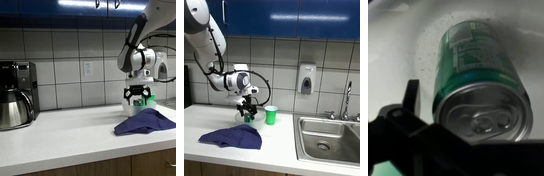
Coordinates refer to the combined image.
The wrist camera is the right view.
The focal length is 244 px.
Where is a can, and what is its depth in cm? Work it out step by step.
Location: (479, 76)
Endpoints: (435, 83), (520, 79)
Apparent span = √((520 - 435)² + (83 - 79)²) = 85 px
Physical span ≈ 5.0 cm
Depth = focal length × physical span / apparent span = 244 × 5.0 / 85 = 14.4 cm
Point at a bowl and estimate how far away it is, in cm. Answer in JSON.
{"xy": [370, 60], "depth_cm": 20.4}
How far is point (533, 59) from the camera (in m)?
0.233
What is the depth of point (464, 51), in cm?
15.9
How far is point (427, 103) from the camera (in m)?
0.261
